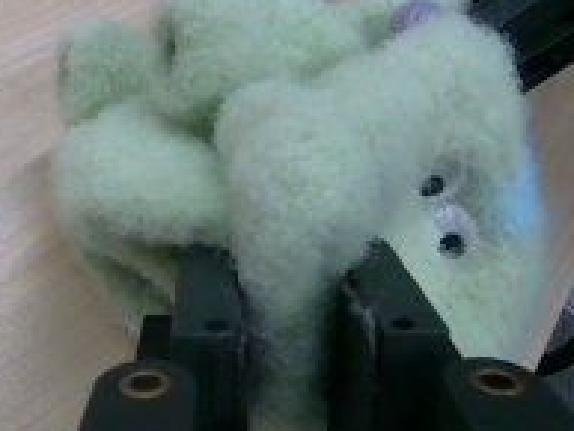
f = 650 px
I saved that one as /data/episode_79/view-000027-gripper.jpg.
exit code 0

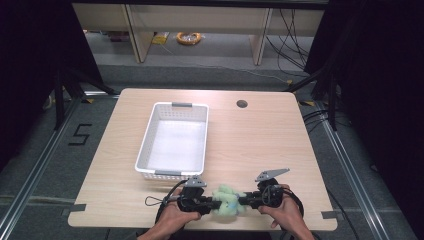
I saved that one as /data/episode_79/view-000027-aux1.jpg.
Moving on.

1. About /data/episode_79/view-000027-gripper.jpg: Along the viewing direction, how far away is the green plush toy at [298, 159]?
8.1 centimetres
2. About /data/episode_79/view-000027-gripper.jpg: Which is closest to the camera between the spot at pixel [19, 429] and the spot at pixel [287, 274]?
The spot at pixel [287, 274]
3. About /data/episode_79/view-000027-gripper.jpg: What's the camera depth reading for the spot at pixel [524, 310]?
10.3 centimetres
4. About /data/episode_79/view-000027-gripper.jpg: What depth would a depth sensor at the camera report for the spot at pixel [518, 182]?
9.9 centimetres
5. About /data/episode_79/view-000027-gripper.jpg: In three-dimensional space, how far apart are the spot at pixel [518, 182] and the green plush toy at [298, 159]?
3.7 centimetres
